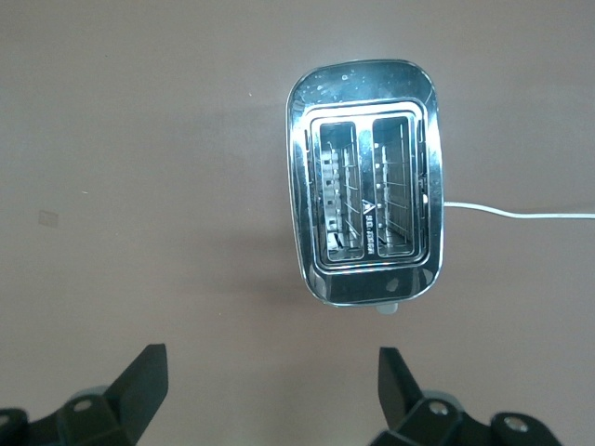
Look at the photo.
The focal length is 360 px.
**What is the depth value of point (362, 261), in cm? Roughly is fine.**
The camera is 37 centimetres from point (362, 261).

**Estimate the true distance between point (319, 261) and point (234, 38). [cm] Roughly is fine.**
Estimated: 35 centimetres.

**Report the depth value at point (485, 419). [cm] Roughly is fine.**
Its depth is about 60 centimetres.

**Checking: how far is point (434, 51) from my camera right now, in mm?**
That's 514 millimetres.

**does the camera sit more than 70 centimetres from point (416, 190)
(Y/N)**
N

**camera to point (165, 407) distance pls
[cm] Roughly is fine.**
Point (165, 407) sits about 60 centimetres away.

